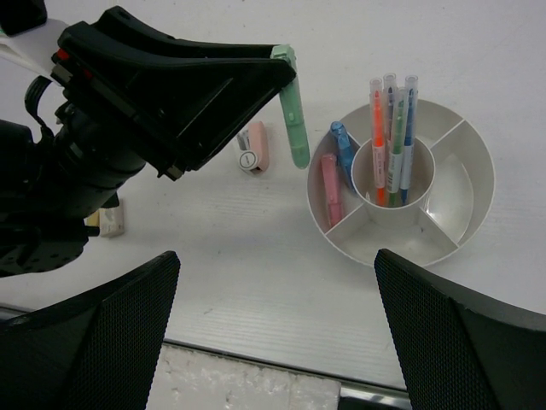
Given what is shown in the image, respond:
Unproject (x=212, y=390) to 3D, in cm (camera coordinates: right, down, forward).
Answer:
(-7.8, 20.6, 38.1)

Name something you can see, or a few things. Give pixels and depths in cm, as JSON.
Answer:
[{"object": "table", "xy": [213, 231], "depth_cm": 43.2}, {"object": "organizer", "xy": [473, 159], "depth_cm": 28.1}]

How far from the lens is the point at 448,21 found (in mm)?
384

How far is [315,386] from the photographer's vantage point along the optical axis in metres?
0.346

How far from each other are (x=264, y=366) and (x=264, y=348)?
0.019 metres

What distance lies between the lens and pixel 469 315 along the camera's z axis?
3.06 inches

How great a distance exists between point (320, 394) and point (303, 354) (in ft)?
0.135

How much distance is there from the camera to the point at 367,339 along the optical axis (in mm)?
344

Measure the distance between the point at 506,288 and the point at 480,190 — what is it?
105mm

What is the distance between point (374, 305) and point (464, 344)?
0.931ft

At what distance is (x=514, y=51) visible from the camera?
1.158 ft

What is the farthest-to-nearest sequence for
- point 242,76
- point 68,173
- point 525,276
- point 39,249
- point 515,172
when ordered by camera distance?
point 515,172 > point 525,276 > point 39,249 > point 68,173 > point 242,76

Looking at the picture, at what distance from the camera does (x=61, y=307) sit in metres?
0.087

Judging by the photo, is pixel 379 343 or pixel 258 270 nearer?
pixel 379 343

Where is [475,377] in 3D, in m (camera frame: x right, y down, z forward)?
(0.044, 0.037, 0.074)

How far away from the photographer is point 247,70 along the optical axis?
19.0 centimetres

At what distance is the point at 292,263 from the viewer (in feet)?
1.273

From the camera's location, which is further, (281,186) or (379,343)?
(281,186)
